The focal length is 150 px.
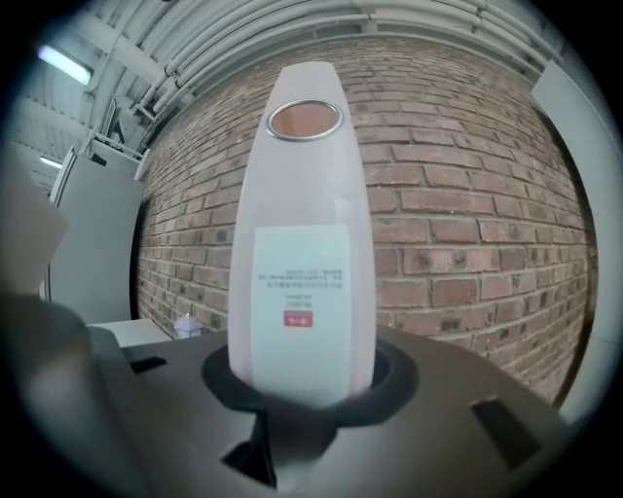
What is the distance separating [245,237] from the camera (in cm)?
6.2

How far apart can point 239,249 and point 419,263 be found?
28.3 cm

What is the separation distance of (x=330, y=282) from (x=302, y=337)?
26 millimetres

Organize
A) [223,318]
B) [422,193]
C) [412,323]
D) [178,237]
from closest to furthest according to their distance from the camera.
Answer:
1. [412,323]
2. [422,193]
3. [223,318]
4. [178,237]

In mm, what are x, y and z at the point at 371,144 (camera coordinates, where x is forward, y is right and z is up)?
(282, 137, 235)

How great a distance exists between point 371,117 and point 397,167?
175 mm

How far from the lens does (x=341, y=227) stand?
65 millimetres

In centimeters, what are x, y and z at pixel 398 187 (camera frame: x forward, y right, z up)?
(25.6, 17.3, 11.9)

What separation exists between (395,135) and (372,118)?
0.276 ft

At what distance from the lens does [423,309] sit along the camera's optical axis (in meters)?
0.215

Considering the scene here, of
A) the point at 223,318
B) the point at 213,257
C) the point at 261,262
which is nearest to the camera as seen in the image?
the point at 261,262

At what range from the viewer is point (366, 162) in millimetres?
280

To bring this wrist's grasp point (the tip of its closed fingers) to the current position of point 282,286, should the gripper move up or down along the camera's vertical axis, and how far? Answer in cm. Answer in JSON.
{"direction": "up", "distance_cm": 3.6}

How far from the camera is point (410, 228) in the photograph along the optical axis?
24.2 cm

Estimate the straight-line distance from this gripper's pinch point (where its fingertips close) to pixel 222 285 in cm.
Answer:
33.1

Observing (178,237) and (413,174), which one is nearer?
(413,174)

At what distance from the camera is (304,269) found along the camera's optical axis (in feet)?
0.201

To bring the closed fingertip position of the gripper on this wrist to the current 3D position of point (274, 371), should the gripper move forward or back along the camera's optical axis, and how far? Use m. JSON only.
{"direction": "back", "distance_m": 0.054}

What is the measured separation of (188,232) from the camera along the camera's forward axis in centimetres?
42.1

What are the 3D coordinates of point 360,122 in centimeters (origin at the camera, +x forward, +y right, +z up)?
(29.7, 12.5, 31.9)

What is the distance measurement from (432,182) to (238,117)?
2.337 feet

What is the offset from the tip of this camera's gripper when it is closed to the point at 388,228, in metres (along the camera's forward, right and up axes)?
(0.147, 0.151, 0.088)

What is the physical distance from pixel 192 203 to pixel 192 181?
0.118 meters

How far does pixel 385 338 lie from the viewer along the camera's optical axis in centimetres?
6.4

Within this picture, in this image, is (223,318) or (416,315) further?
(223,318)

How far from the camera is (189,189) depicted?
46.3 centimetres

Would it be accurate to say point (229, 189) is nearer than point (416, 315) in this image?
No
